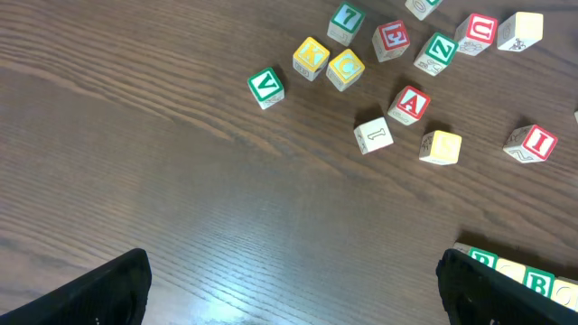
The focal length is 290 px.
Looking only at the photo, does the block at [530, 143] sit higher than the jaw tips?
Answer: Yes.
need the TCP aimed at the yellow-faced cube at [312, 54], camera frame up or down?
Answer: The answer is up.
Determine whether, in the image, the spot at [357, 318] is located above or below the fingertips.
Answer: The spot at [357, 318] appears below the fingertips in the image.
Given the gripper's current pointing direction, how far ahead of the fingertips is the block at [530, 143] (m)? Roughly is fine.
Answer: 0.22 m.
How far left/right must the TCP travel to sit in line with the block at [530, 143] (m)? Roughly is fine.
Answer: Roughly 0.26 m right for the block at [530, 143].
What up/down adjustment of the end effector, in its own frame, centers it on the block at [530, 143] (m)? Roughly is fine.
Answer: The gripper should go 0.05 m down.
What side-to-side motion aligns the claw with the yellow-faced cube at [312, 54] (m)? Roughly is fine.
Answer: About 0.02 m right.
